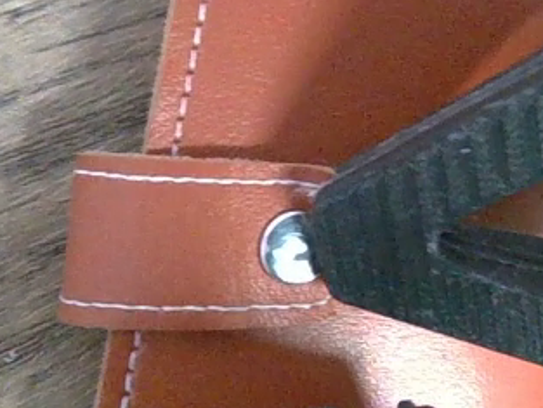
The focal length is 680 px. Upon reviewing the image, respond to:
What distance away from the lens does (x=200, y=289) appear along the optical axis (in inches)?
3.35

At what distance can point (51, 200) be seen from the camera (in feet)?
0.32

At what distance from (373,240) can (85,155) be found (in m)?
0.04

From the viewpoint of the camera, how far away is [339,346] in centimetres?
9.6

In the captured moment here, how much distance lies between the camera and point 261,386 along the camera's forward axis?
0.09m

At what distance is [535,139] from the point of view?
6.8cm

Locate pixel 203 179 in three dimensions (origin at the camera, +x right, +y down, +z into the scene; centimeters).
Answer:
(-0.8, -0.3, 8.4)

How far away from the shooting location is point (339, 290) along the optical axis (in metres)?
0.08

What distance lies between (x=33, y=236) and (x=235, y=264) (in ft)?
0.10

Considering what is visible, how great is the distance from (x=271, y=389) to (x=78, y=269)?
0.098 ft

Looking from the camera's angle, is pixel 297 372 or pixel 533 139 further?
pixel 297 372

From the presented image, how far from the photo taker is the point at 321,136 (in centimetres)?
9.2

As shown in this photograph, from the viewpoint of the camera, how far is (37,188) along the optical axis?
0.10m

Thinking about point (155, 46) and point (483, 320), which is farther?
point (155, 46)

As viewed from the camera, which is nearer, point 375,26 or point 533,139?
point 533,139

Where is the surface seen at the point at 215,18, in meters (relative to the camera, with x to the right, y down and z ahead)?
(-0.007, -0.023, 0.087)

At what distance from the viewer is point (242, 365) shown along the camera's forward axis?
92 mm

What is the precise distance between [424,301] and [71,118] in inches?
2.10

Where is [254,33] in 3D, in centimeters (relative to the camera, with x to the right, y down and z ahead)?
(-0.2, -2.2, 8.8)

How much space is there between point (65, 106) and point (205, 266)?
31 millimetres
